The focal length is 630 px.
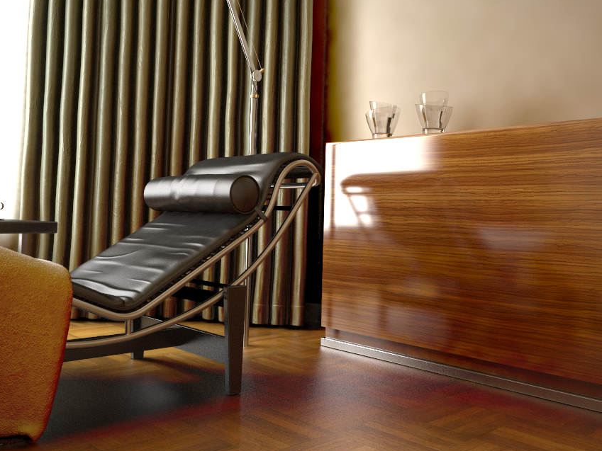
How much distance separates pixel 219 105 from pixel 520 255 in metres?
1.79

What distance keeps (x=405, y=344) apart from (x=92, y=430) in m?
1.26

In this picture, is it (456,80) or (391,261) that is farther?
(456,80)

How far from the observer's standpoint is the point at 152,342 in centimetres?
216

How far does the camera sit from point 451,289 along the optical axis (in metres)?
2.31

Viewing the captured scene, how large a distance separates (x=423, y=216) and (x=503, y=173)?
0.36 metres

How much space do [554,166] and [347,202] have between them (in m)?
0.91

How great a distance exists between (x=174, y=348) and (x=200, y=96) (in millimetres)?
1330

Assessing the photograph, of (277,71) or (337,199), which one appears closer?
(337,199)

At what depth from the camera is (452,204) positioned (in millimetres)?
2301

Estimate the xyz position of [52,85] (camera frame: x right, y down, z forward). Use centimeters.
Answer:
(-129, -73, 321)

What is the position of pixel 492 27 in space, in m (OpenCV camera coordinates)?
(0.83, -0.86, 2.66)

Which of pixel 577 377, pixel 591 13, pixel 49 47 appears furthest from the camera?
pixel 49 47

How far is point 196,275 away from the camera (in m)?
1.93

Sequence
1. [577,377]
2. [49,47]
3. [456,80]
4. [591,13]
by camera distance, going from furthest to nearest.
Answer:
1. [49,47]
2. [456,80]
3. [591,13]
4. [577,377]

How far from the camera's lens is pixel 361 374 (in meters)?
2.32

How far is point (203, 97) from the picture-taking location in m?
3.27

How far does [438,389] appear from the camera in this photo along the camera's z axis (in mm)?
2154

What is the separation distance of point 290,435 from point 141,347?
0.70 m

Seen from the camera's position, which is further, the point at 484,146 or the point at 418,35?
the point at 418,35

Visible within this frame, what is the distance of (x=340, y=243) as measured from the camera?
8.89 ft

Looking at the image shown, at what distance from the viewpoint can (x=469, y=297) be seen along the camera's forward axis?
2252 mm

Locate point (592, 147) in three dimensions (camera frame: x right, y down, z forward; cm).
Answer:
(91, -24, 193)
